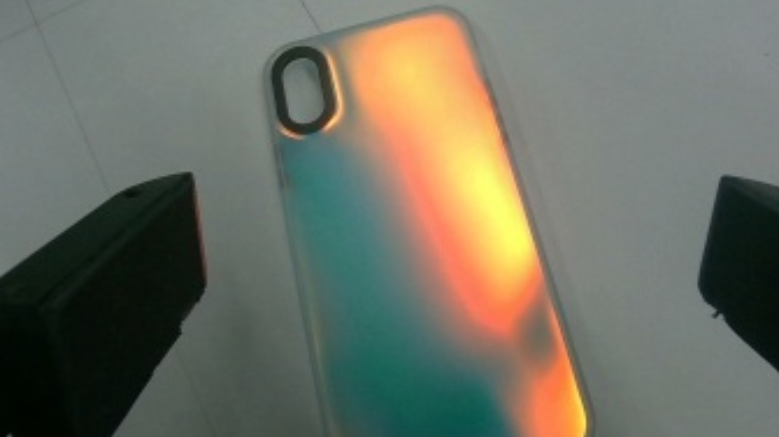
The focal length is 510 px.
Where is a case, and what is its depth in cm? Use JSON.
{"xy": [424, 224], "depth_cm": 16.3}
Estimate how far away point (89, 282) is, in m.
0.061
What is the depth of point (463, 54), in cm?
17.9
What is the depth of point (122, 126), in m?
0.180
